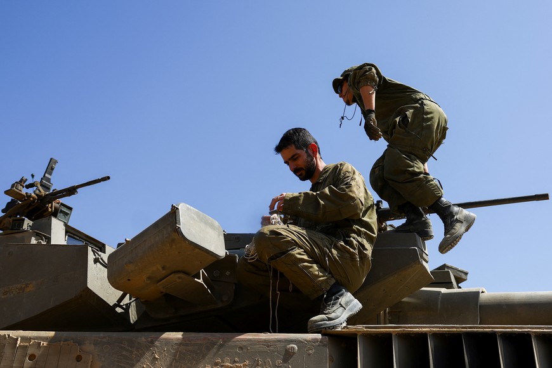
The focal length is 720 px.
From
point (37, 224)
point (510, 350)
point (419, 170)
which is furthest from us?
point (37, 224)

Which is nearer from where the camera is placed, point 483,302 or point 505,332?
point 505,332

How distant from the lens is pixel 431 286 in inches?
247

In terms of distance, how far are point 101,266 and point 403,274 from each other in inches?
83.2

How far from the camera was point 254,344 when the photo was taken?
3947 mm

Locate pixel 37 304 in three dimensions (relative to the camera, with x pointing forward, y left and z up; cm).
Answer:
(495, 164, -83)

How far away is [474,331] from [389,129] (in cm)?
251

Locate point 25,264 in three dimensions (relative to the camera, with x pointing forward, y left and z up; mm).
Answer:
(5145, 1792, -578)

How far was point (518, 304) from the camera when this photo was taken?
207 inches

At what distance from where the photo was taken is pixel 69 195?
1230 centimetres

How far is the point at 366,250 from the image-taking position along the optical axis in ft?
15.6

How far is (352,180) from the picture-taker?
4.92 metres

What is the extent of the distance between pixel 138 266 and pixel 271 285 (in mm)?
852

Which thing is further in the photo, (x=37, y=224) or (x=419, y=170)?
(x=37, y=224)

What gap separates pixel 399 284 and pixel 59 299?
2354 millimetres

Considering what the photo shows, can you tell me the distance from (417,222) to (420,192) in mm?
229

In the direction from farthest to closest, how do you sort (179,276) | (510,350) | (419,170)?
1. (419,170)
2. (179,276)
3. (510,350)

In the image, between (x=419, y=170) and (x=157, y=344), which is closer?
(x=157, y=344)

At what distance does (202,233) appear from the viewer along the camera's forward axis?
4441 millimetres

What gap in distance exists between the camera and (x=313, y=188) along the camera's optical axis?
544 cm

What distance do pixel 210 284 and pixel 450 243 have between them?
5.81 ft

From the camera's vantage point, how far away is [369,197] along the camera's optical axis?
5.07m

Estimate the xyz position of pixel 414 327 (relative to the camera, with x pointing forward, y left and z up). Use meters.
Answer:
(3.90, -0.75, -0.78)
